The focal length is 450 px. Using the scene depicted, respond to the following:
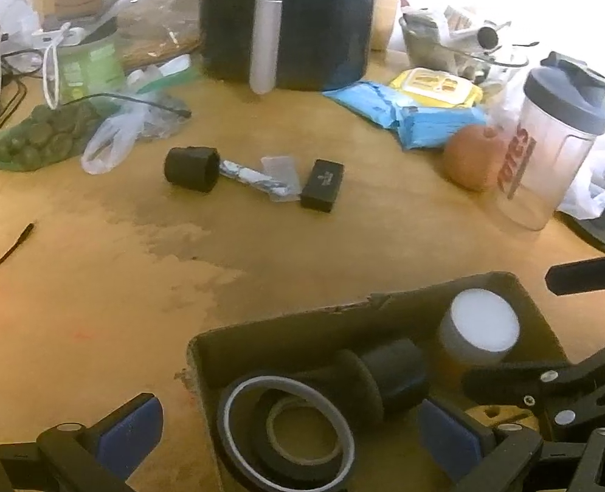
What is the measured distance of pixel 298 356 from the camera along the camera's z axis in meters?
0.298

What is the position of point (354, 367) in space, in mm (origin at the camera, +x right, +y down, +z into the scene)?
(32, 74, 271)

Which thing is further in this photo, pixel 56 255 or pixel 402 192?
pixel 402 192

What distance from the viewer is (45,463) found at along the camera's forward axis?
0.248ft

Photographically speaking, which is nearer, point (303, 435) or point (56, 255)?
point (303, 435)

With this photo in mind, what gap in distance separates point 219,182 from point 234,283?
13.8 centimetres

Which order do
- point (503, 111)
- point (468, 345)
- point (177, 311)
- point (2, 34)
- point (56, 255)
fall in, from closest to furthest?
point (468, 345) → point (177, 311) → point (56, 255) → point (503, 111) → point (2, 34)

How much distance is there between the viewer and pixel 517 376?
6.26 inches

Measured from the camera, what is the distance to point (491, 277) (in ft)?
1.009

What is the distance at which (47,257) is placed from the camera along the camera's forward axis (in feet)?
1.244

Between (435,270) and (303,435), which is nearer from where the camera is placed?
(303,435)

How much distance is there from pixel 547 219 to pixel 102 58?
1.930 ft

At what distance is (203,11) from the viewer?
58.5 cm

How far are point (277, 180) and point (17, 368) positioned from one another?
11.99 inches

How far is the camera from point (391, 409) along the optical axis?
26.6 centimetres

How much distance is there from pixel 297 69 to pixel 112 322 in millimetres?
438

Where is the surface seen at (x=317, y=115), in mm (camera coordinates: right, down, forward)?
(21, -174, 590)

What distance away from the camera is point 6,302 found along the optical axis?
33.9 centimetres

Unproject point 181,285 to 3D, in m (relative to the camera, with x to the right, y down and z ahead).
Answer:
(-0.101, 0.032, 0.370)

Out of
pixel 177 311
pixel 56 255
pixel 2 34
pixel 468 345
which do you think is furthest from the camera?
pixel 2 34

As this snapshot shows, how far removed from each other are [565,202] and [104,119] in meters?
0.558

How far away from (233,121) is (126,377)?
1.196ft

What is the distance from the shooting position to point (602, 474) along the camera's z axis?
69mm
